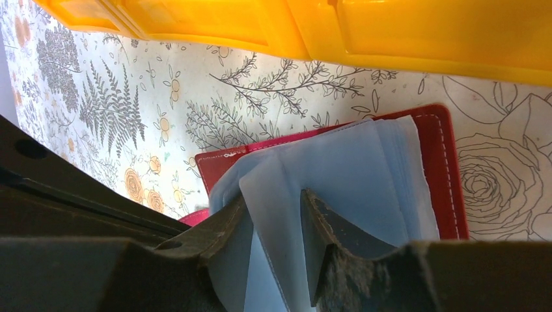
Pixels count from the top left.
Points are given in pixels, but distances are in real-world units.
Prompt: Could you work out the distance between the point at (x=447, y=203) and the point at (x=339, y=250)?
Response: 0.070 m

Prompt: Please verify whether the lens is less than 0.1 m from the point at (x=165, y=204).
Response: no

Prompt: Please give distance of the point at (x=108, y=222) from the point at (x=392, y=39).
Response: 0.116 m

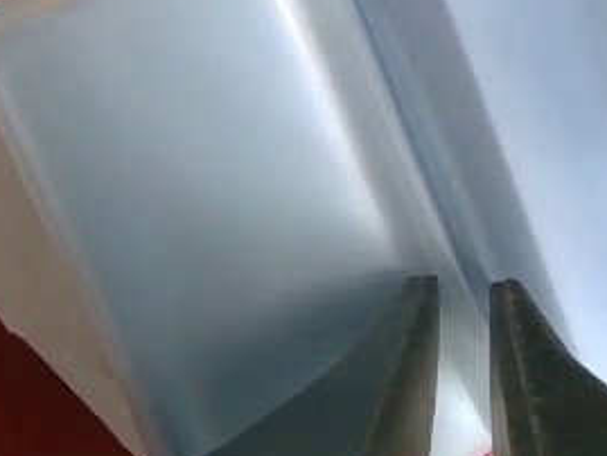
Prompt: Could you work out the distance between the point at (x=436, y=391) and the point at (x=179, y=439)?
Response: 0.039 m

Prompt: Please verify whether the lens is less than 0.08 m from the point at (x=12, y=292).
Response: no

Prompt: Please give distance of the point at (x=569, y=373) from the point at (x=560, y=159).
Response: 0.057 m

